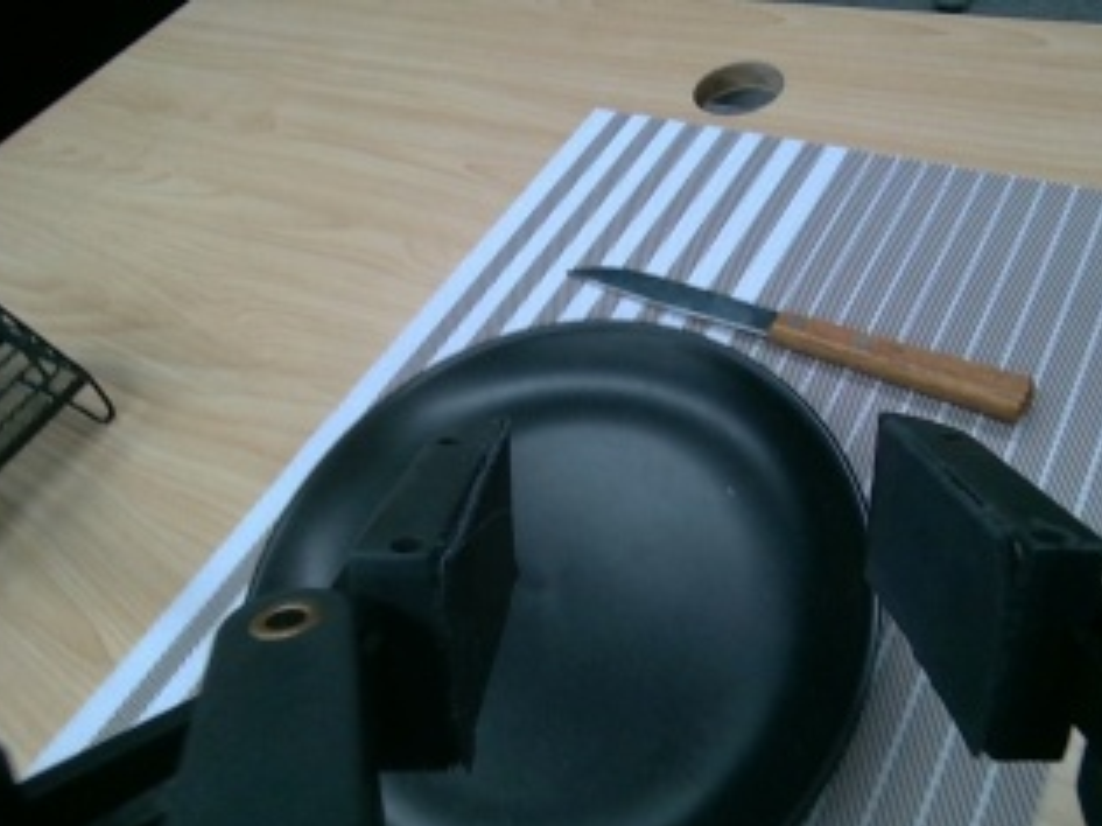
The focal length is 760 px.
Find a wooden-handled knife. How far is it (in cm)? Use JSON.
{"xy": [802, 327], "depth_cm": 30.1}
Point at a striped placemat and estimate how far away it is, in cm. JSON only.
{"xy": [974, 225], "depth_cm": 32.5}
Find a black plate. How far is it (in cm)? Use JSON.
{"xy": [627, 561], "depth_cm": 26.7}
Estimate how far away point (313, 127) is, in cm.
49.6
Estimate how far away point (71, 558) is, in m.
0.33
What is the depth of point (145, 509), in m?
0.34
